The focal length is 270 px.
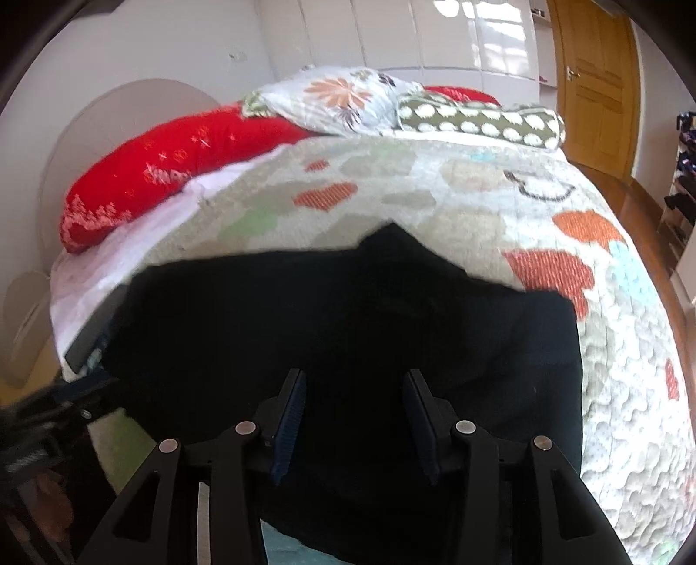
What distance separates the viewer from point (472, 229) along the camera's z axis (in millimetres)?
239

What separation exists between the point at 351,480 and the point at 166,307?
0.204 meters

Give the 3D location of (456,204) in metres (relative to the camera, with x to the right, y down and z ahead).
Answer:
(0.124, -0.119, 0.276)

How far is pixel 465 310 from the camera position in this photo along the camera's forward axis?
0.144m

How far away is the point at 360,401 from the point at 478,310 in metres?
0.083

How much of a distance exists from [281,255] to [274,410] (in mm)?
158

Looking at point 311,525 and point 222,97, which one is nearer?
point 311,525

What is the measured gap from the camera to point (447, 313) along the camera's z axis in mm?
146

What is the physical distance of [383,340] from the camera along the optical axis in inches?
5.90

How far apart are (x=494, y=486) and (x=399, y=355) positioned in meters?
0.095

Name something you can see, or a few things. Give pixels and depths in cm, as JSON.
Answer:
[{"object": "pants", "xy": [348, 322], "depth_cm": 16.5}]

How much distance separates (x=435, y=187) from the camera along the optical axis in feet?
1.042

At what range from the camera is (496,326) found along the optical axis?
0.442ft

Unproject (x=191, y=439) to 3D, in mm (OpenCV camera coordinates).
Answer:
(-103, 85, 137)

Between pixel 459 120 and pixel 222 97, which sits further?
pixel 222 97

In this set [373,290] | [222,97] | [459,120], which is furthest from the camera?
[222,97]

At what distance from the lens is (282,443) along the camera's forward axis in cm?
7.5

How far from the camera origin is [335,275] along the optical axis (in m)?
0.192
